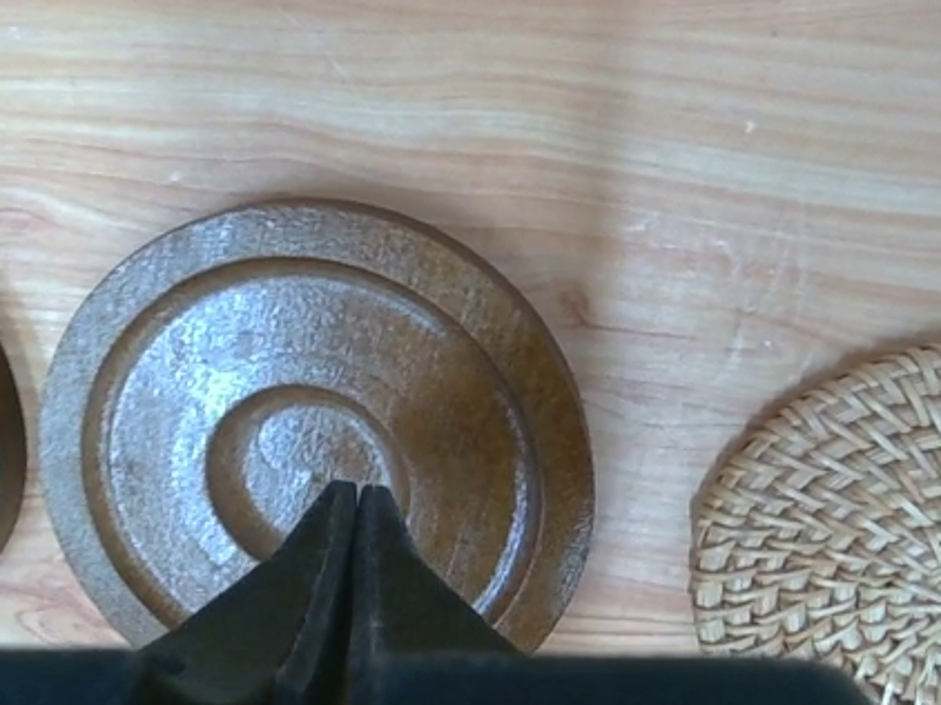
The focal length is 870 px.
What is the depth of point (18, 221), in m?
0.171
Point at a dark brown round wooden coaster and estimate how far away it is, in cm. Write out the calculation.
Location: (279, 349)
Endpoints: (41, 421), (585, 427)
Span in pixels = sqrt((585 - 41)^2 + (427 - 421)^2) = 544 px
Actual span: about 10.8 cm
Distance from the camera = focal length * actual span / span in pixels = 870 * 10.8 / 544 = 17.3 cm
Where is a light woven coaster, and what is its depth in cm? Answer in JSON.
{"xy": [908, 532], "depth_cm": 15.5}
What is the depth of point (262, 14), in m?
0.150
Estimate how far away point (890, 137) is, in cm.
14.0
